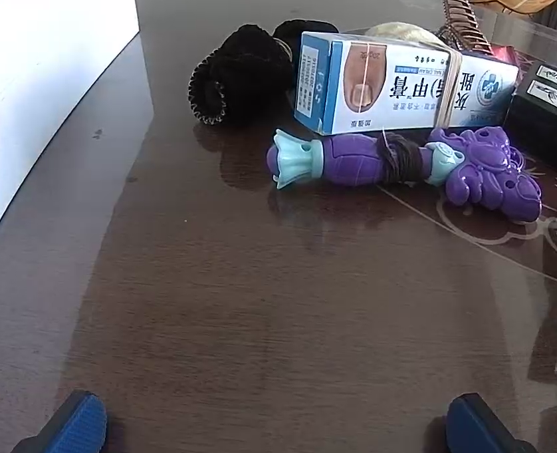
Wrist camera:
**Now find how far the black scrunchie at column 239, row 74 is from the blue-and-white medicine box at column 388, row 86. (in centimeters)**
7.4 centimeters

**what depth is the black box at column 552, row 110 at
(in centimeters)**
19.0 centimeters

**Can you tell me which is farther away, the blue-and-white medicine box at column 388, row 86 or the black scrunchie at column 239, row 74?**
the black scrunchie

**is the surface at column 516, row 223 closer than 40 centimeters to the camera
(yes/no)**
yes

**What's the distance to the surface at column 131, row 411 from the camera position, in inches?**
4.4 inches

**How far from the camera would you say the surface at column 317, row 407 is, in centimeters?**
11.5 centimeters

